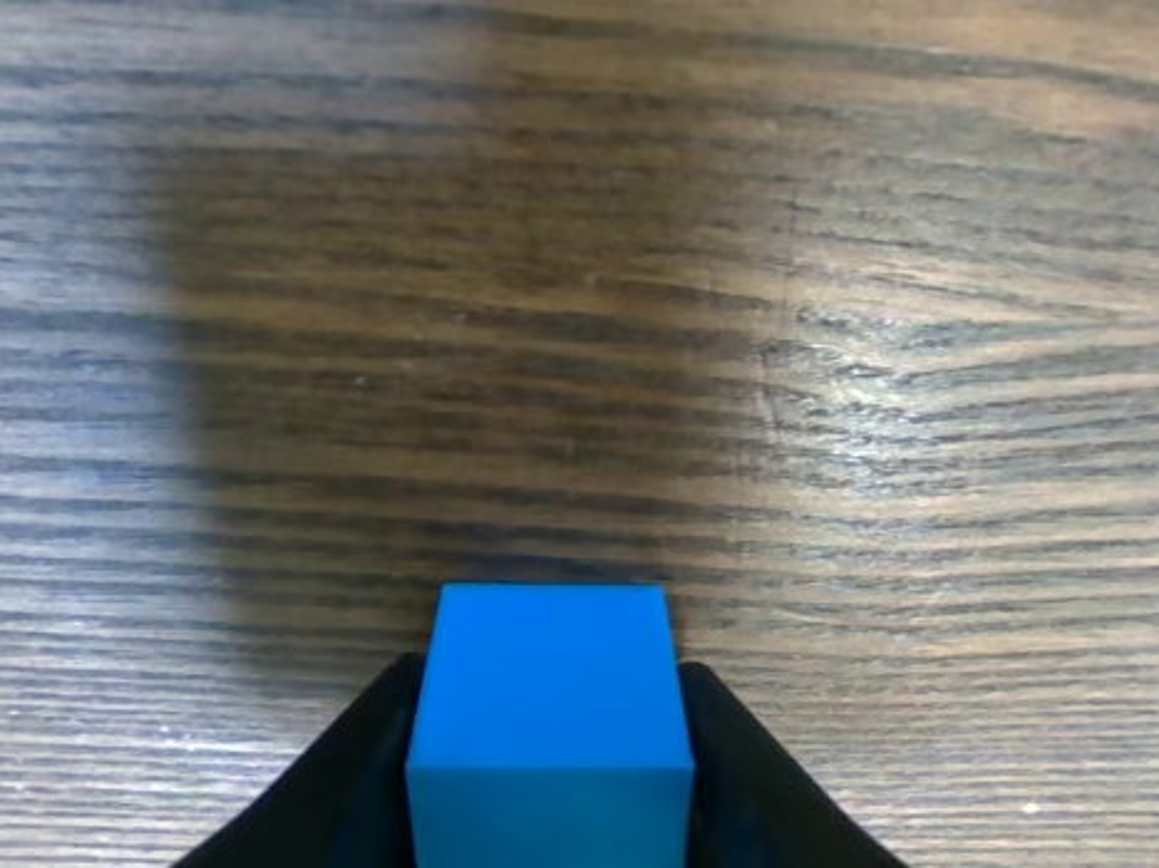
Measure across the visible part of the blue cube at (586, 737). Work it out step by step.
Actual size ≈ 2.5 cm
Edges: (413, 737), (686, 737)
Size in pixels = 686 − 413 = 273 px
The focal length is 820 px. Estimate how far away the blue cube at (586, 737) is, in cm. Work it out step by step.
Depth = focal length × actual size ÷ size in pixels = 820 × 2.5 ÷ 273 = 7.5 cm
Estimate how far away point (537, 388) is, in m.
0.082
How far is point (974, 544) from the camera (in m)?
0.091
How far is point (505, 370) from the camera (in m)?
0.081
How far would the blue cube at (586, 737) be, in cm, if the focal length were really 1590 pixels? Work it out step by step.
Depth = focal length × actual size ÷ size in pixels = 1590 × 2.5 ÷ 273 = 14.6 cm
